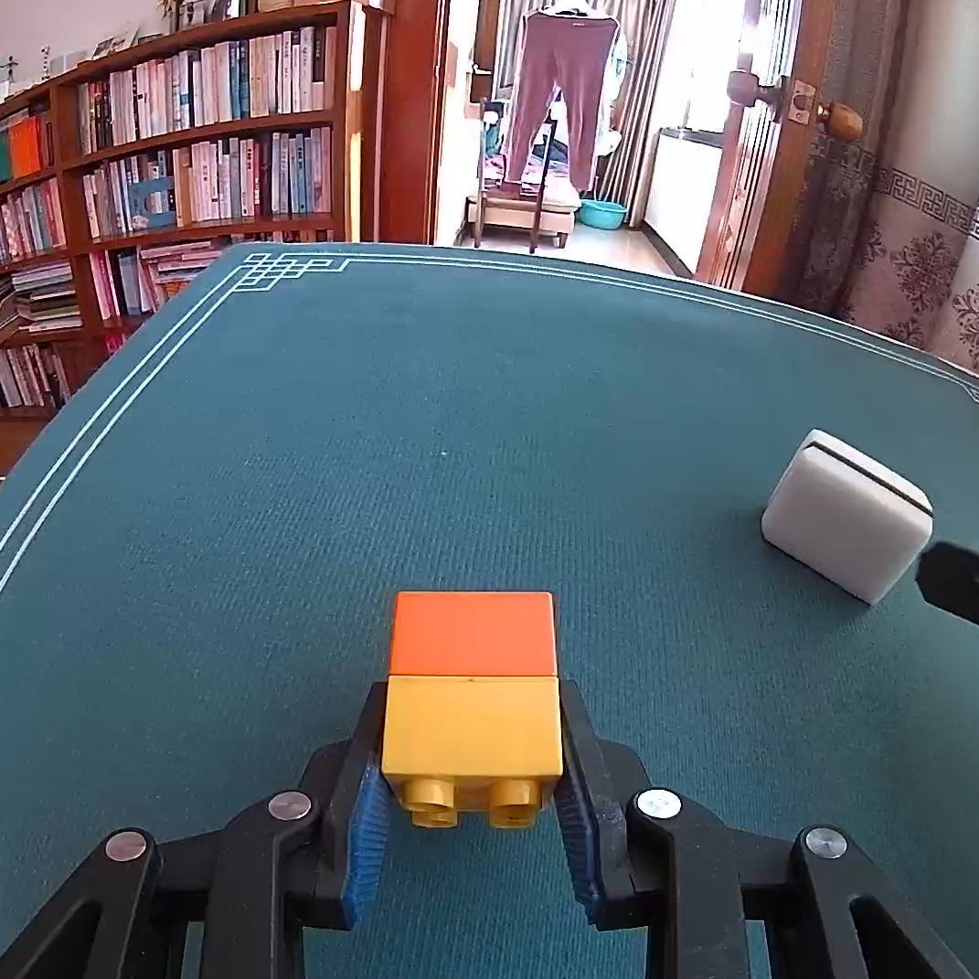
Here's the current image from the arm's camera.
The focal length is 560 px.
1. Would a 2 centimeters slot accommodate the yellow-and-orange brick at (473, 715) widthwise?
no
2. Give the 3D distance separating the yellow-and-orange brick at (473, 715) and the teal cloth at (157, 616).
about 12.2 centimeters
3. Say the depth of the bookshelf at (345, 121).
about 85.9 centimeters
